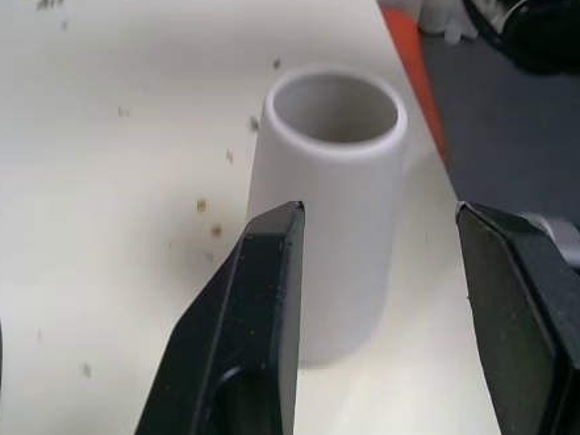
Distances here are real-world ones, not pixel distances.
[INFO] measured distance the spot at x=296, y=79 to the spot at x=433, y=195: 7 inches
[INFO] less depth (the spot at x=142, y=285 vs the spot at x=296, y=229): the spot at x=296, y=229
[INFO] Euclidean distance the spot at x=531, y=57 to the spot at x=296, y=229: 13 inches
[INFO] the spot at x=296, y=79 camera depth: 8 inches
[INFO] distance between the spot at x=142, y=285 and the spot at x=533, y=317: 10 inches
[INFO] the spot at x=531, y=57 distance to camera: 13 inches
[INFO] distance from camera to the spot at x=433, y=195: 14 inches
